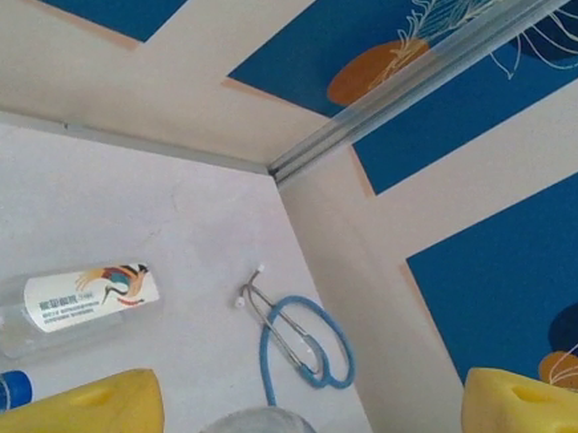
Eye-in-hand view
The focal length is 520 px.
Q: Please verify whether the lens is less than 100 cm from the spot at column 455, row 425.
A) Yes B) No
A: A
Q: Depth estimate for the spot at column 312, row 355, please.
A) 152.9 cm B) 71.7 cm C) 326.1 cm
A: B
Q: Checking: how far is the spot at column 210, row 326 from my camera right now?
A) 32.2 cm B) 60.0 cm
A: B
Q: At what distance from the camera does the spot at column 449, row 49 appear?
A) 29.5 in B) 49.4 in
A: A
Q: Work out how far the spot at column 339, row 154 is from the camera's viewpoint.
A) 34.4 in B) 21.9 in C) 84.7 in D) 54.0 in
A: A
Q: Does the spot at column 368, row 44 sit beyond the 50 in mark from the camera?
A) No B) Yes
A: A
